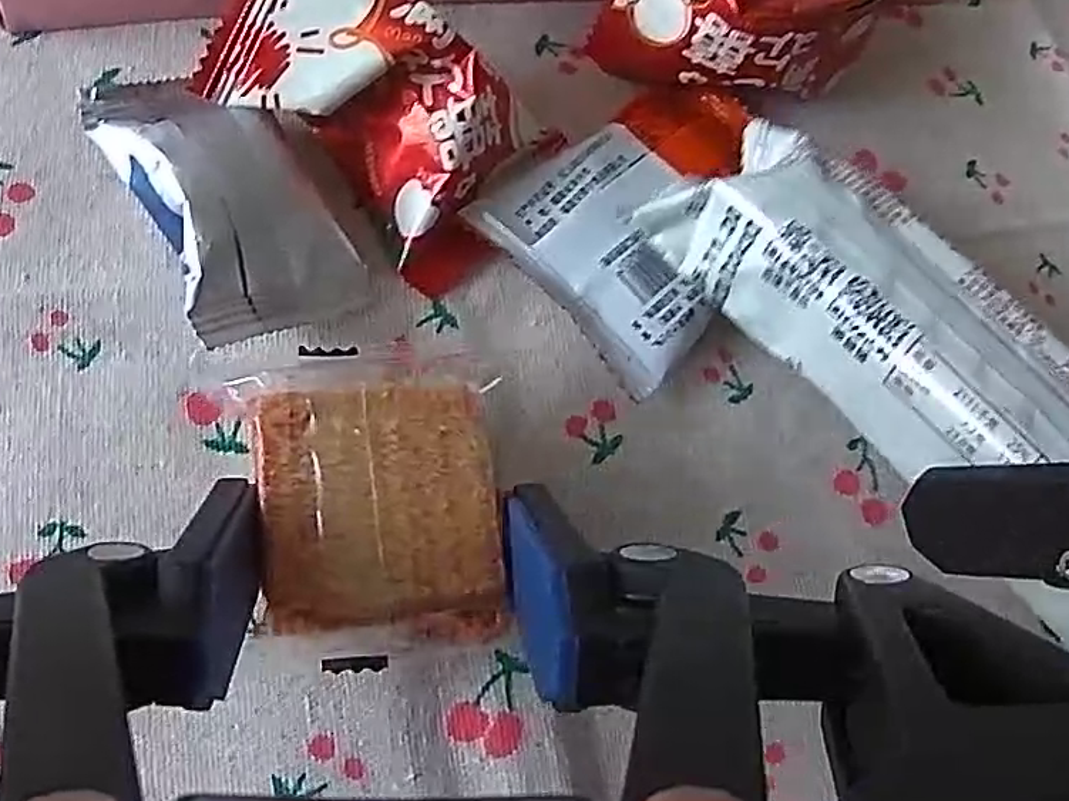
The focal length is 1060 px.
Length of the silver packet at pixel column 258, row 215 (longest side)?

5.1 cm

From this vantage point, how far off is the red wrapper at pixel column 692, row 10?

20.8 cm

Estimate the camera's range to the silver packet at pixel column 258, row 215.

18.5 cm

